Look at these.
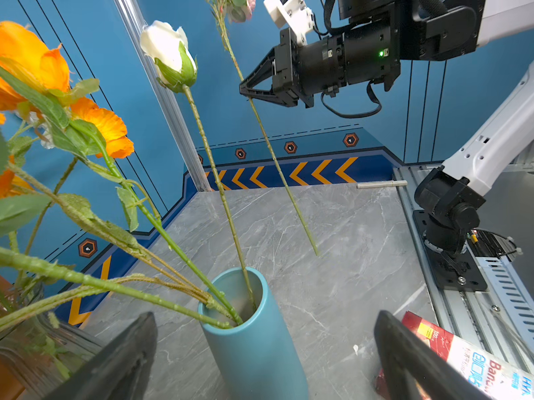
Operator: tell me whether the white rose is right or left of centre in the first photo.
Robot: left
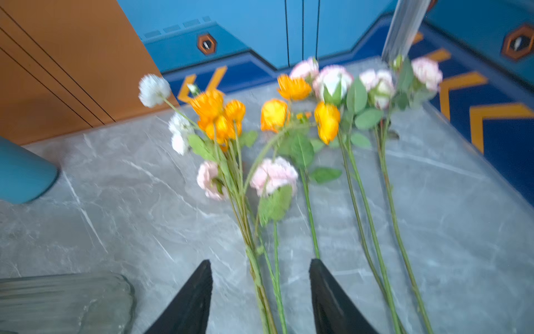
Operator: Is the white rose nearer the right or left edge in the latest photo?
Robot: right
